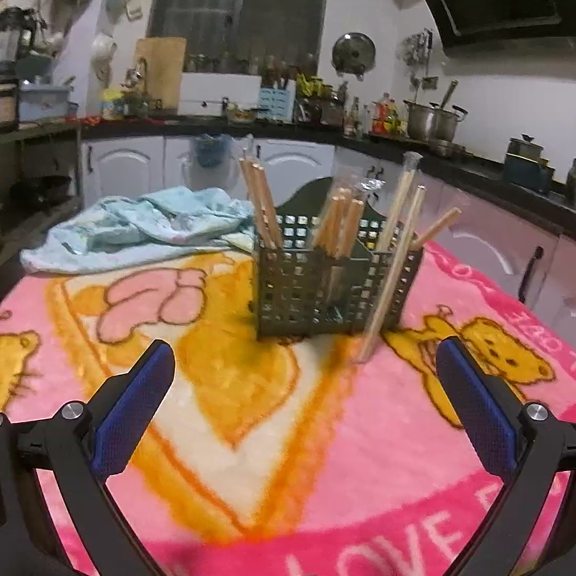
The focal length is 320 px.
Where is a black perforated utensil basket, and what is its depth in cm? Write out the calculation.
Position in the image: (290, 279)
Edge pixels: (253, 259), (392, 253)
Span in the image = √((392 − 253)² + (259 − 253)²) = 139 px
True span ≈ 14.2 cm
Distance = focal length × true span ÷ span in the image = 320 × 14.2 ÷ 139 = 32.7 cm
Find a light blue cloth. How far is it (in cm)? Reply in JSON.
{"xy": [119, 232], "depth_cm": 46.6}
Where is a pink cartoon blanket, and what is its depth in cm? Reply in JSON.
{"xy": [282, 458], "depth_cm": 20.6}
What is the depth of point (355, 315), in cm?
35.5
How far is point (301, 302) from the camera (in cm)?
33.2
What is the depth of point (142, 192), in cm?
138.6
